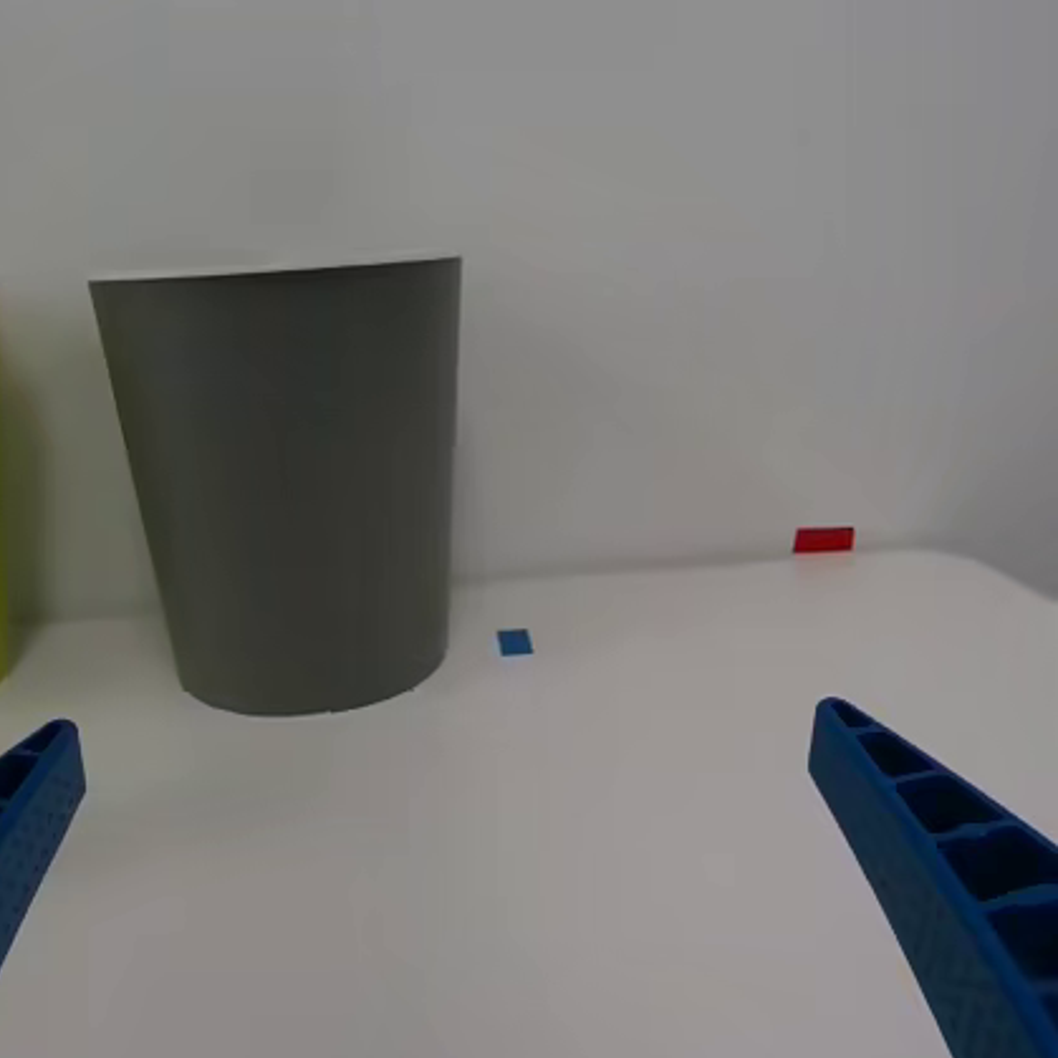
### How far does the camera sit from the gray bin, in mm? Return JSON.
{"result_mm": 476}

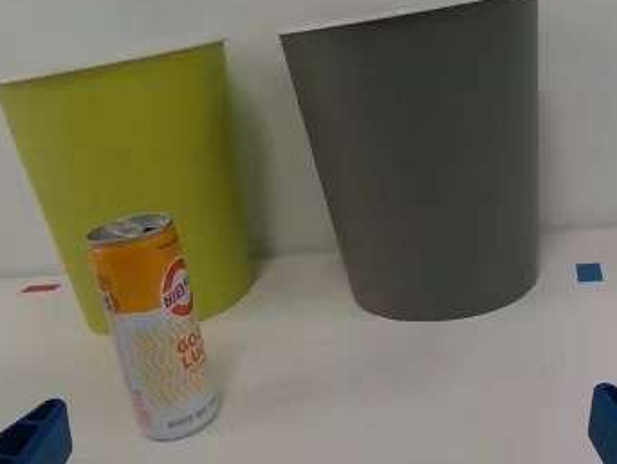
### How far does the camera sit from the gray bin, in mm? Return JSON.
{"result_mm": 490}

